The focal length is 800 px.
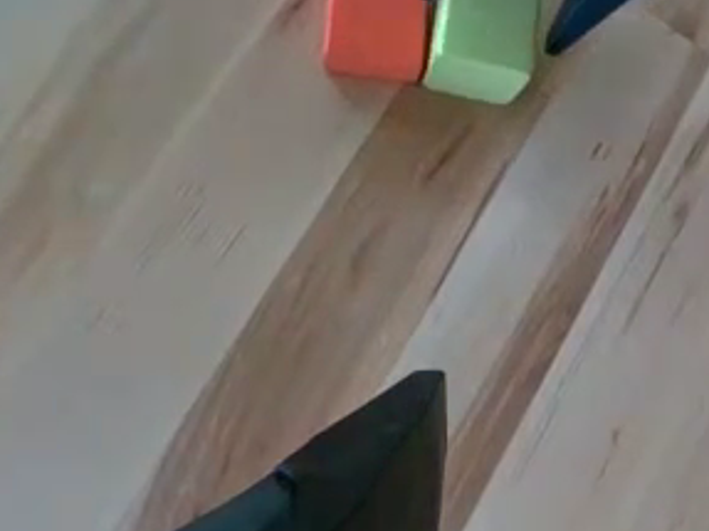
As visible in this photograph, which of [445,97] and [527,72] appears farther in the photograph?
[445,97]

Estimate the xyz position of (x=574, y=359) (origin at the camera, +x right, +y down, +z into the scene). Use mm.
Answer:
(70, 30, 246)

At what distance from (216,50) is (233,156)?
3.5cm

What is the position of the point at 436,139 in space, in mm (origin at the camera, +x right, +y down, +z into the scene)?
(27, -40, 256)

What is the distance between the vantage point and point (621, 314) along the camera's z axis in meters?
0.251

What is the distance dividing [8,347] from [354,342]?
0.090m

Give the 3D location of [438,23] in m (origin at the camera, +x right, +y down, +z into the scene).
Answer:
(0.026, -0.073, 0.242)

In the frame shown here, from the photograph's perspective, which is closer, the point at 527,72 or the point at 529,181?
the point at 527,72

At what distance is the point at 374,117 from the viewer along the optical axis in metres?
0.254

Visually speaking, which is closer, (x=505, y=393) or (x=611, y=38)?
(x=505, y=393)

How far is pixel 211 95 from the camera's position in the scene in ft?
0.826

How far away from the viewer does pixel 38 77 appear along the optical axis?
0.250 m

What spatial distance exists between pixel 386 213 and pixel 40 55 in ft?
0.349

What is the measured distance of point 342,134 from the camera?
25.1 centimetres

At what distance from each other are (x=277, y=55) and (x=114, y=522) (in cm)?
14.1

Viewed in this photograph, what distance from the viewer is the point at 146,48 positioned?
0.254 metres

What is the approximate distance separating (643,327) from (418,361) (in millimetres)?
76

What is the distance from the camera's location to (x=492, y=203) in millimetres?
253

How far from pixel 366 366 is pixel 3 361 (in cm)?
9.4

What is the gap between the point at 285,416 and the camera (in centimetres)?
23.7

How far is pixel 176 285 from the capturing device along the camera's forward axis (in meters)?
0.239
